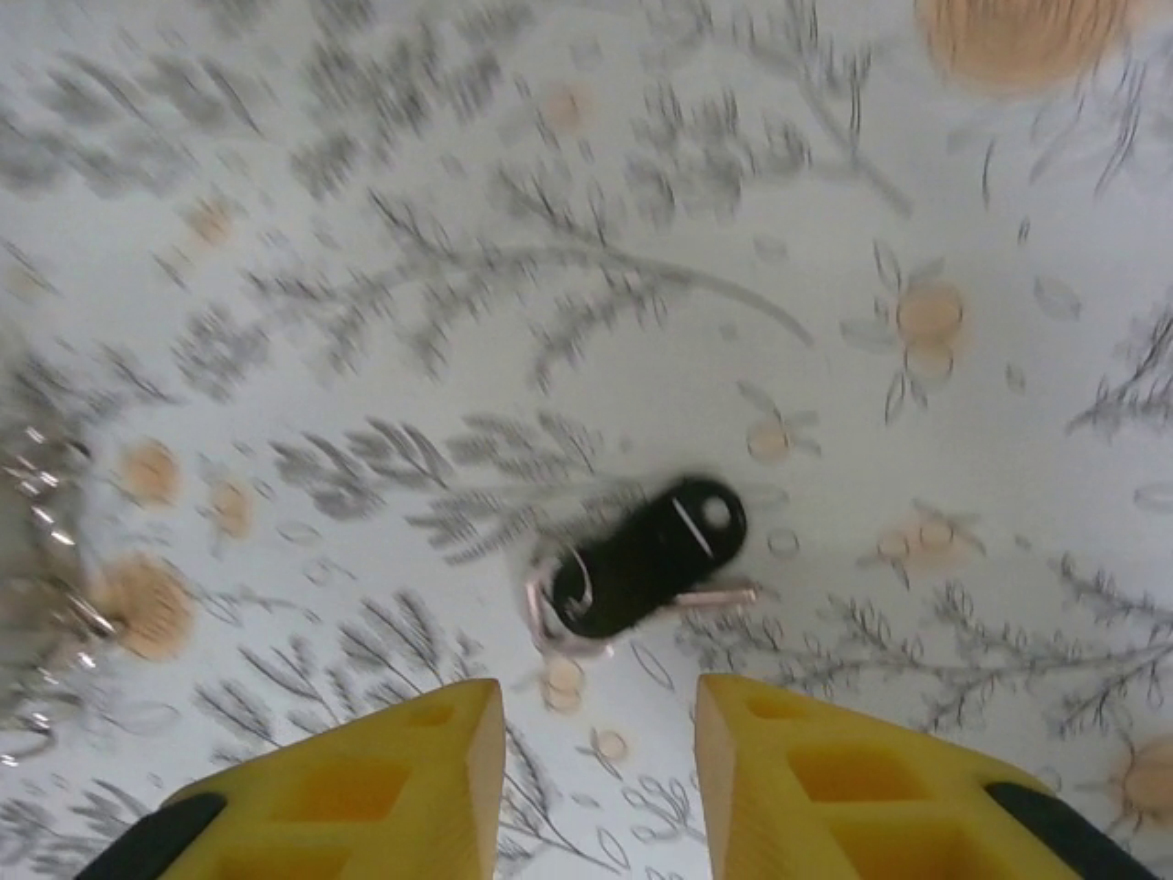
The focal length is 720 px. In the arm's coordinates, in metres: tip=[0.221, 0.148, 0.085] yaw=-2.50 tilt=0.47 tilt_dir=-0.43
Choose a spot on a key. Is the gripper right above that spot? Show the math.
Key: at (636, 547)
Where the gripper would land: (670, 590)
Offset right in the image: about -0.007 m
Offset up in the image: about 0.009 m
Image right, in the arm's axes = (cos(yaw), sin(yaw)) = (cos(-2.50), sin(-2.50)) = (-0.801, -0.598)
Image up, in the arm's axes = (-sin(yaw), cos(yaw)) = (0.598, -0.801)
Move = offset right * image right + offset up * image up = -0.007 * (-0.801, -0.598) + 0.009 * (0.598, -0.801) = (0.011, -0.003) m
New position = tip + move = (0.221, 0.148) + (0.011, -0.003) = (0.232, 0.145) m
Length of the move = sqrt(0.011^2 + (-0.003)^2) = 0.011 m
Lined up (within 0.02 m)? 0.011 < 0.02, so yes
